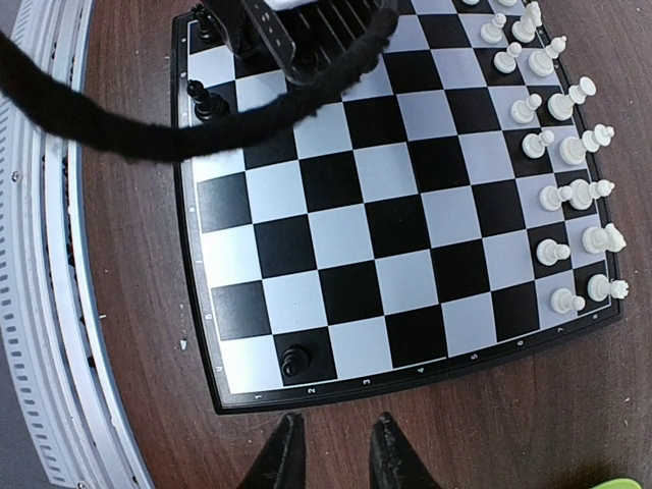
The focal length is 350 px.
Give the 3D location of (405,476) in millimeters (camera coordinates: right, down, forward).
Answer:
(15, 48, 59)

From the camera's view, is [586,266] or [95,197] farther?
[95,197]

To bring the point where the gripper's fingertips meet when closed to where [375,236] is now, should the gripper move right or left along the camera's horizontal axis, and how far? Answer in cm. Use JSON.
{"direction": "right", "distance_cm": 2.3}

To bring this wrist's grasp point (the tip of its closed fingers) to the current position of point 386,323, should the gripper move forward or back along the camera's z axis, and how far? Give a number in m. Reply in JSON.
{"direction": "forward", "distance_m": 0.094}

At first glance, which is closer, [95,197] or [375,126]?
[375,126]

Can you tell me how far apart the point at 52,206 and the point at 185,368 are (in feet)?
0.56

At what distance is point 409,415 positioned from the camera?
197 mm

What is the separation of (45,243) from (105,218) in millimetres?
71

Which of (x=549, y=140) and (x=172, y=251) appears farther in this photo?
(x=172, y=251)

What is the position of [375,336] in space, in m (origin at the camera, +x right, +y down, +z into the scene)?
(0.024, 0.052, 0.185)

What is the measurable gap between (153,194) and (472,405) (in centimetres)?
25.5

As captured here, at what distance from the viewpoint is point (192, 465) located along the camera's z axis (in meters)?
0.20

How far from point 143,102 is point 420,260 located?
0.730ft

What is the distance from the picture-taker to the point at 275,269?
0.19 metres

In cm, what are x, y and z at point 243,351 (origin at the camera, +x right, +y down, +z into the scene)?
(-5.0, 6.3, 18.7)

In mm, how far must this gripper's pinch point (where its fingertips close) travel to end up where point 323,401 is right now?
100

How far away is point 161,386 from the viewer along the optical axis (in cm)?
20.3

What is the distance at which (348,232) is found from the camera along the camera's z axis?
0.621 ft

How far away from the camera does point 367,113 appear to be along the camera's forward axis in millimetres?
194

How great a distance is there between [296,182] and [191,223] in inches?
2.64

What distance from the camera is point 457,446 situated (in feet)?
0.64

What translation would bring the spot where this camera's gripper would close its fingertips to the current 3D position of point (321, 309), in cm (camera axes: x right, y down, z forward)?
(-0.7, -1.8, 9.5)

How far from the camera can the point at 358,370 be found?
18.5cm

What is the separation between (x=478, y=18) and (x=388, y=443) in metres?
0.26

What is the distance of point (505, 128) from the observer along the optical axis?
0.627 ft
